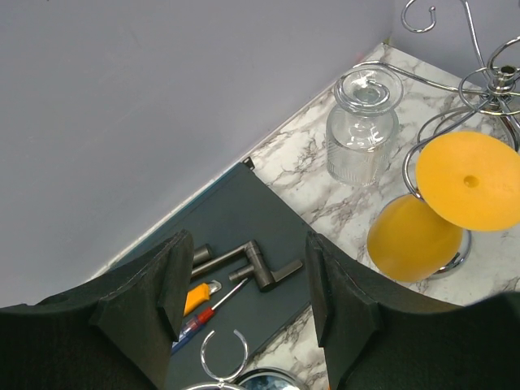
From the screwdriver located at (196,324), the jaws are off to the right as seen in the photo.
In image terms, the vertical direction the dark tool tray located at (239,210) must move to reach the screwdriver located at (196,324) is down.
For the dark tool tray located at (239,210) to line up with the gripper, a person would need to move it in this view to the right.
